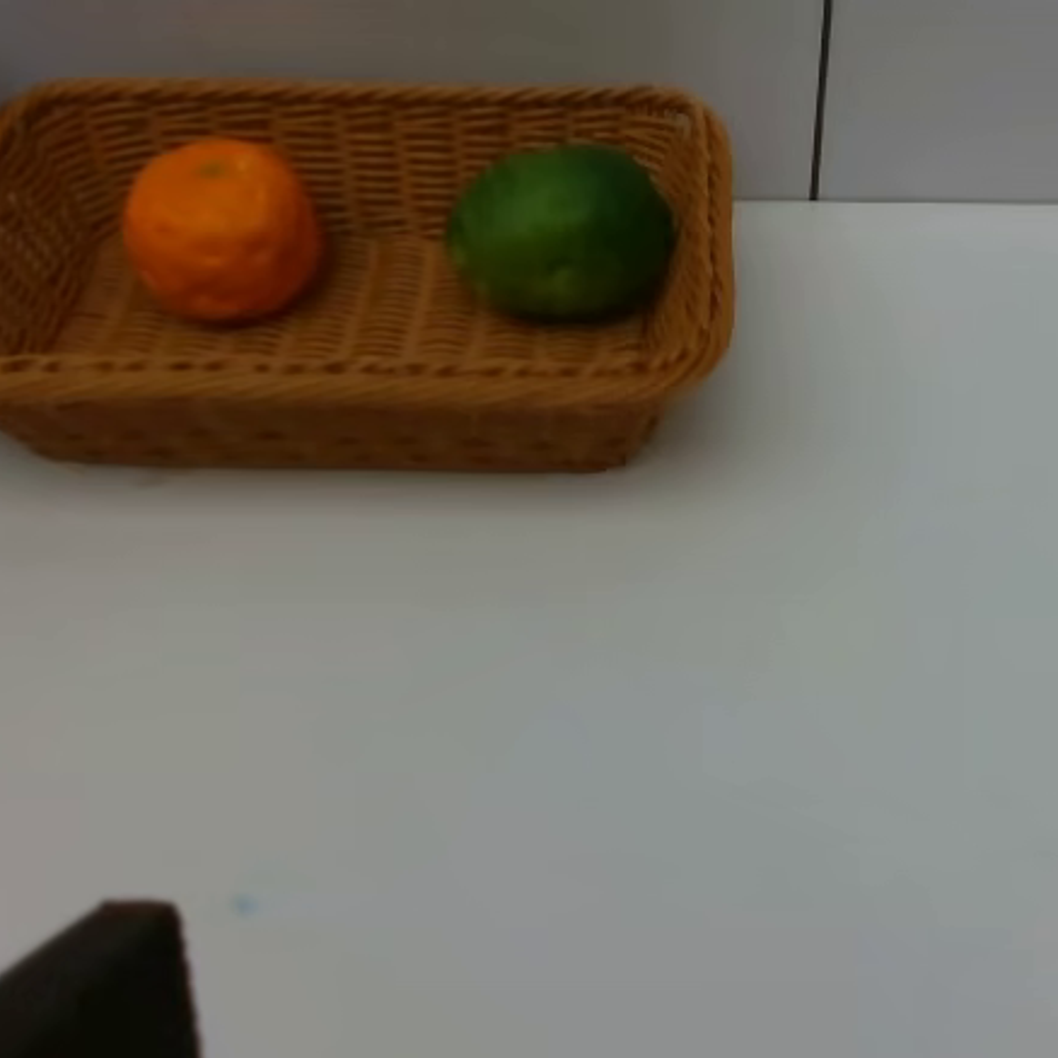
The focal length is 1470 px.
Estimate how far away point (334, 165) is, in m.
0.628
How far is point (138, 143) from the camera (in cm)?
62.7
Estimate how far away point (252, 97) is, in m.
0.616
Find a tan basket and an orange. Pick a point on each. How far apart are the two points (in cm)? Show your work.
Tan basket: at (390, 373), depth ~ 48.6 cm
Orange: at (223, 235), depth ~ 55.6 cm
Gap in the image plane ~ 9.8 cm
Depth gap = 55.6 - 48.6 = 7.0 cm
Straight-line distance = sqrt(gap in the image plane**2 + depth gap**2) = sqrt(9.8**2 + 7.0**2) = 12.0 cm
